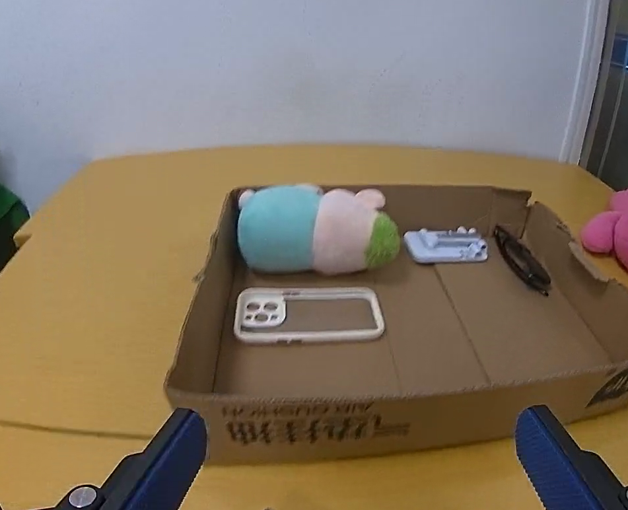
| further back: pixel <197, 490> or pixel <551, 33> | pixel <551, 33> |
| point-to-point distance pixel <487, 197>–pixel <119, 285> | 52.7 cm |
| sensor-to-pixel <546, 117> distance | 96.4 cm |
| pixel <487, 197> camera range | 55.7 cm |
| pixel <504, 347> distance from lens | 38.3 cm |
